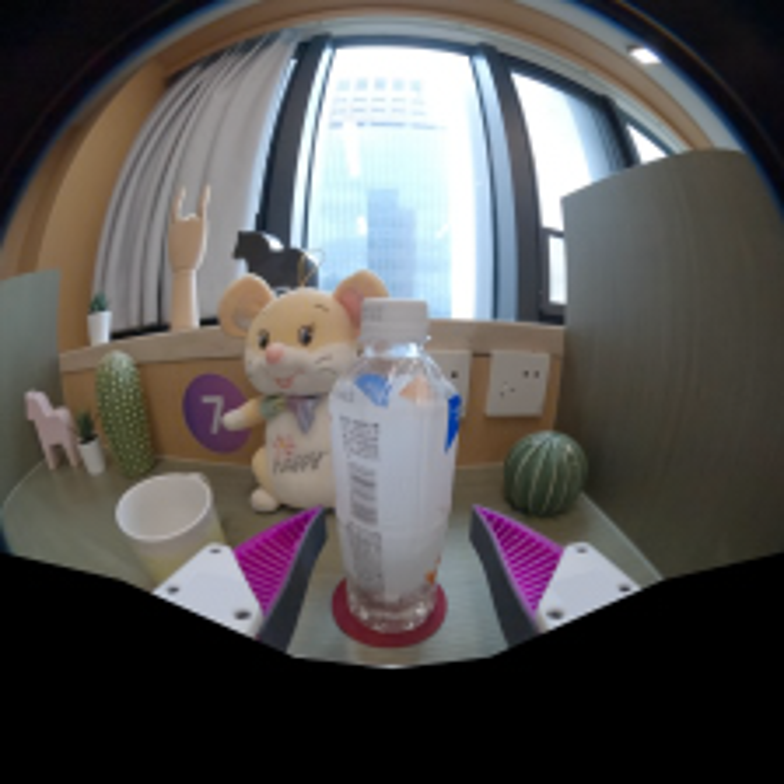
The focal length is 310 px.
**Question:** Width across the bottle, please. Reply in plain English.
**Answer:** About 5.6 cm, judging by the image.

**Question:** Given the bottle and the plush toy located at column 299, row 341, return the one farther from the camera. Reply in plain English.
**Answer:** the plush toy

